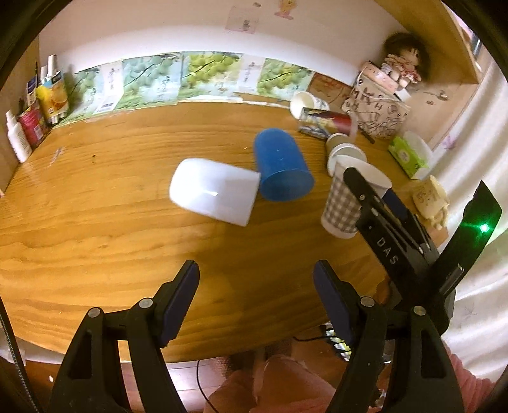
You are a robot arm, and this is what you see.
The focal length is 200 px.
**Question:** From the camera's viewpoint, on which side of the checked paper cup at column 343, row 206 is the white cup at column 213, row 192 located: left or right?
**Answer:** left

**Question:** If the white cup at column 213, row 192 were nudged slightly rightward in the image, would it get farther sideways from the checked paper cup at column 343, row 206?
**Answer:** no

